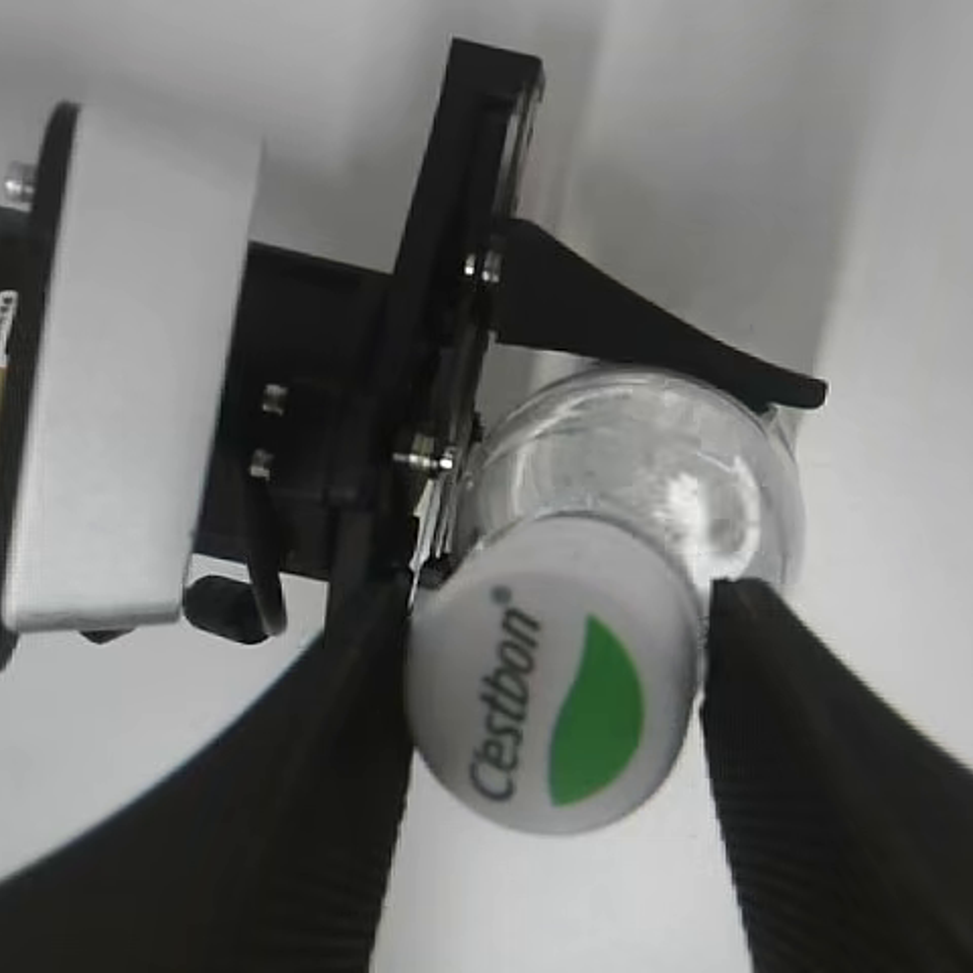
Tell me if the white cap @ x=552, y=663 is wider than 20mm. yes
